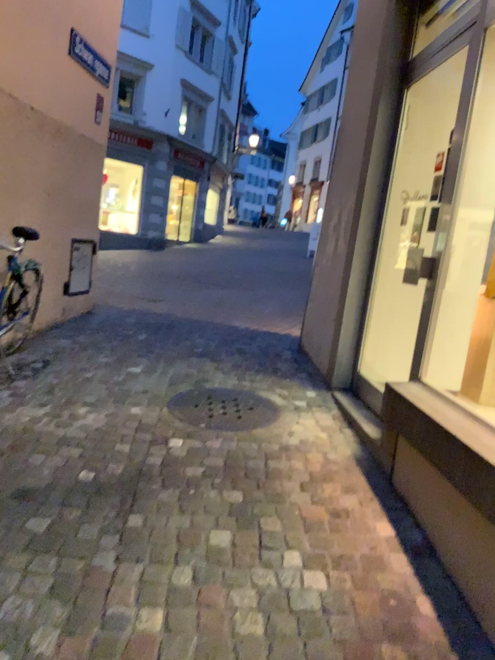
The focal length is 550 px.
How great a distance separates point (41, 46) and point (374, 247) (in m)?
2.81

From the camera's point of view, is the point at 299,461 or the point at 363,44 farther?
the point at 363,44

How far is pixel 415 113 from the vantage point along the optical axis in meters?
3.82

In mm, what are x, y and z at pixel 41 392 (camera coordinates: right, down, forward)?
(-1272, 428, 3414)

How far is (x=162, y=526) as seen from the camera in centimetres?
222

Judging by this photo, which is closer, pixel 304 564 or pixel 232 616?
pixel 232 616

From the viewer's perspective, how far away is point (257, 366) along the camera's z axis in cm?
447

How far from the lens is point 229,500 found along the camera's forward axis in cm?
245

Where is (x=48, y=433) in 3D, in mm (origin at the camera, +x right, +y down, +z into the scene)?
(-1039, 580, 2898)

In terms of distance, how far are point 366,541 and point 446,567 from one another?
0.32 metres

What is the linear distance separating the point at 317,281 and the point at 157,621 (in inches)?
131

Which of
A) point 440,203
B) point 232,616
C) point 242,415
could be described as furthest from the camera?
point 242,415

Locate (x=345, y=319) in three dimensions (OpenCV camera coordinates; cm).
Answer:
(70, -2, 391)

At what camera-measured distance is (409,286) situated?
3.86 meters

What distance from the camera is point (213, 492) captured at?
2512 mm

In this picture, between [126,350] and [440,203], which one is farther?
[126,350]

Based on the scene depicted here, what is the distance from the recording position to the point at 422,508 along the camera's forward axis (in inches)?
88.8

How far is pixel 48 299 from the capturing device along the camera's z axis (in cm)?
468

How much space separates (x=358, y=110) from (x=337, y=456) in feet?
7.93

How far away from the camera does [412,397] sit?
2586 mm

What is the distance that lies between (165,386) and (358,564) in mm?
2023

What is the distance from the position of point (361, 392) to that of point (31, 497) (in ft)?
7.69

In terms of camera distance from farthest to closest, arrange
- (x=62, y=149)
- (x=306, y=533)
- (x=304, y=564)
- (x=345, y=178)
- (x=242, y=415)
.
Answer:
(x=62, y=149), (x=345, y=178), (x=242, y=415), (x=306, y=533), (x=304, y=564)
